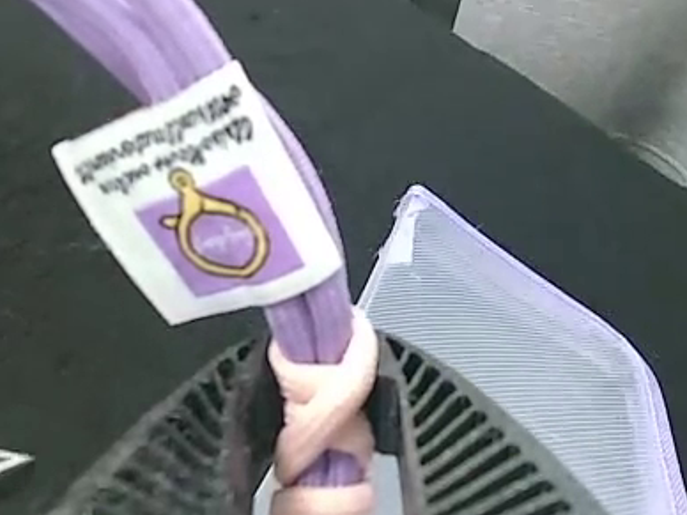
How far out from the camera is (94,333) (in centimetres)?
30.3

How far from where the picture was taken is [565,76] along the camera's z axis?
0.611 m

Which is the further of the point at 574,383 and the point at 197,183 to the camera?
the point at 574,383

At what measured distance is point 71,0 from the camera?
98 mm

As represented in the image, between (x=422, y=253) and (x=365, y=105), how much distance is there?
8.8cm

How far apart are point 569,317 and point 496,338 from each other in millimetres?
36

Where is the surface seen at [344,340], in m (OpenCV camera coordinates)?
(0.000, 0.012, 0.118)

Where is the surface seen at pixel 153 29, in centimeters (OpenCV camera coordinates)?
(-2.3, -2.8, 9.9)

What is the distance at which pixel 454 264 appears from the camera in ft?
1.110

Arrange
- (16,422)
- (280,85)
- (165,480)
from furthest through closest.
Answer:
(280,85), (16,422), (165,480)

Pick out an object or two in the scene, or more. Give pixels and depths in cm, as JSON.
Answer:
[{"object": "white label", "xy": [192, 193], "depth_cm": 10.2}, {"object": "pouch", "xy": [535, 353], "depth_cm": 31.8}]

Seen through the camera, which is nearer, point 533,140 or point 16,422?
point 16,422

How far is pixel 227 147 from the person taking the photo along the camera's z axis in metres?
0.099

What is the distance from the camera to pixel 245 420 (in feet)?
0.356

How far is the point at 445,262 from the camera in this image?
33.8cm

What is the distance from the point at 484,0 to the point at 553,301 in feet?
1.114

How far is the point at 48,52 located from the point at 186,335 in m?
0.172

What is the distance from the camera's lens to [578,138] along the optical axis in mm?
396
